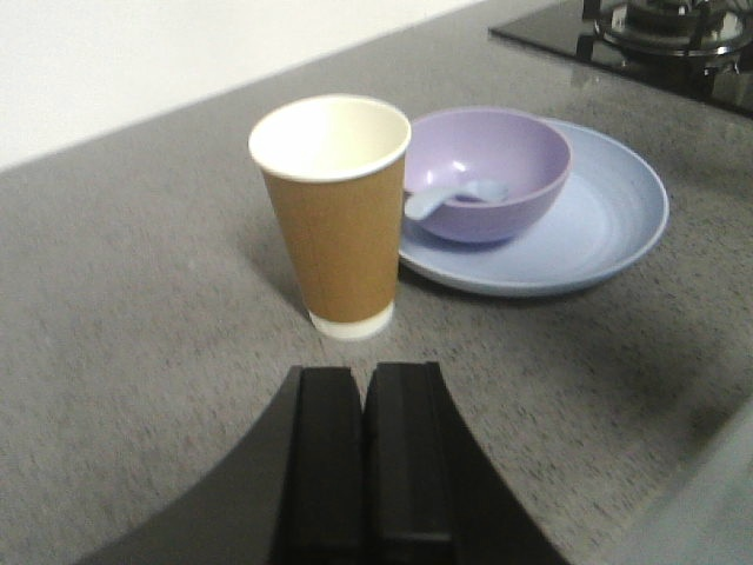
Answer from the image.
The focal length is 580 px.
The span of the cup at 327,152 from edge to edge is 7.3 cm.
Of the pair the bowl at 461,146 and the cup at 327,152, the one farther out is the bowl.
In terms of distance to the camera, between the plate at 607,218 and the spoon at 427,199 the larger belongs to the plate.
